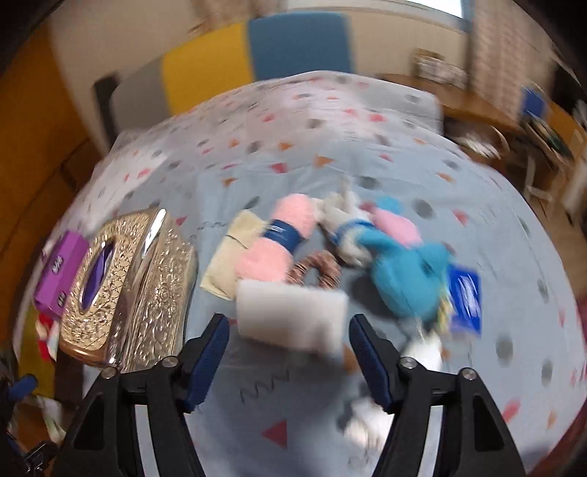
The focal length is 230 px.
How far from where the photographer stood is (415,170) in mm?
316

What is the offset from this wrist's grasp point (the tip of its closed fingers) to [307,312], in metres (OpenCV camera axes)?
(0.015, 0.010, 0.053)

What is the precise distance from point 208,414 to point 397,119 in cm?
61.1

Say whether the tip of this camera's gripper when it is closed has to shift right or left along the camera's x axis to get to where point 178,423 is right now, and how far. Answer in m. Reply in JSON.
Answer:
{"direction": "left", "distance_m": 0.032}

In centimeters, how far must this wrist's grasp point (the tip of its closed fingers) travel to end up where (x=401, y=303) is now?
9.0

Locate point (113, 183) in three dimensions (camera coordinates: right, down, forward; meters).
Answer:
(-0.481, -0.202, 0.460)

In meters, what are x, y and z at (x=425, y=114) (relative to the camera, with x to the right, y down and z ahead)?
(0.384, -0.396, 0.448)

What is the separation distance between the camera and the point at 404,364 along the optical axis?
7.0 centimetres

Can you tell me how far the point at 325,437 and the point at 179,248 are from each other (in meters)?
0.23

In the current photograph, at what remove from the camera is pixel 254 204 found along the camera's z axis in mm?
314

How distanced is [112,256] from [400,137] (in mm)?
514

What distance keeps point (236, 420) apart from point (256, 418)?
2.0 cm

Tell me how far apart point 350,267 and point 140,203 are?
0.43 m

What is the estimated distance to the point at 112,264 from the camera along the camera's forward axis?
16.1 cm

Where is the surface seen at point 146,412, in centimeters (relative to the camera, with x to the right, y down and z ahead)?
(-15.8, 17.4, 16.9)

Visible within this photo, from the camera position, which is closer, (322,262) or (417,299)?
(417,299)

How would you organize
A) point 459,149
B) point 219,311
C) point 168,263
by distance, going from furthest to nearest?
point 459,149, point 219,311, point 168,263

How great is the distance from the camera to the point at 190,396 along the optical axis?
62 mm

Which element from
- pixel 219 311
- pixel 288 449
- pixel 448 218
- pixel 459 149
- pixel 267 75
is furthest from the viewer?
pixel 267 75

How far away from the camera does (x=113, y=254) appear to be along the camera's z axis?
0.17 metres

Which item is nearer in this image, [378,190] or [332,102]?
[378,190]

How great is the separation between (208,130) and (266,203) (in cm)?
47.2

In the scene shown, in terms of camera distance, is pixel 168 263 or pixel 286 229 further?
pixel 286 229

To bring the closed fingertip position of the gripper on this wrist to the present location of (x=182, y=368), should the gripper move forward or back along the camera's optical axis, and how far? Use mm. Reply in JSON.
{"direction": "back", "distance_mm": 59}

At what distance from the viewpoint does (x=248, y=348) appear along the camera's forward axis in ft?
0.67

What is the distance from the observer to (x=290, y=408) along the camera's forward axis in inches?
6.53

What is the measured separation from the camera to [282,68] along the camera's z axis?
599mm
